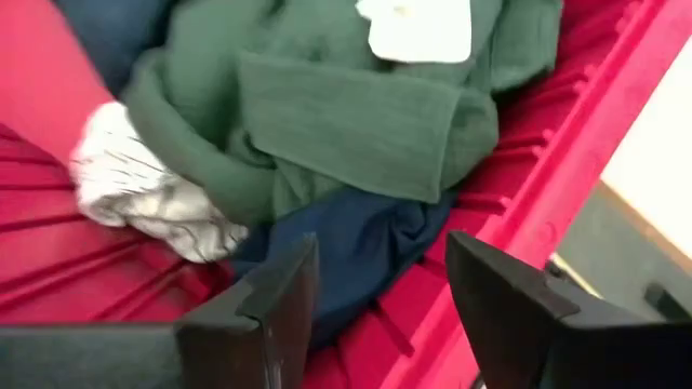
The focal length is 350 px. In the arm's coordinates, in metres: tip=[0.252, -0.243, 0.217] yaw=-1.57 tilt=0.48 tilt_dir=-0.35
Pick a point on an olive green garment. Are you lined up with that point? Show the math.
Olive green garment: pixel (277, 115)
Going straight down, the gripper lands at: (346, 245)
Offset right in the image ≈ -0.033 m
Offset up in the image ≈ 0.062 m
Image right, in the arm's axes = (cos(yaw), sin(yaw)) = (cos(-1.57), sin(-1.57)) = (0.001, -1.000)
Image up, in the arm's axes = (-sin(yaw), cos(yaw)) = (1.000, 0.001)
Move = offset right × image right + offset up × image up = -0.033 × (0.001, -1.000) + 0.062 × (1.000, 0.001) = (0.062, 0.033) m
Target = tip + move = (0.252, -0.243) + (0.062, 0.033) = (0.314, -0.210) m
Distance to move = √(0.062² + 0.033²) = 0.070 m
Lined up (within 0.02 m)? 0.070 ≥ 0.02, so no
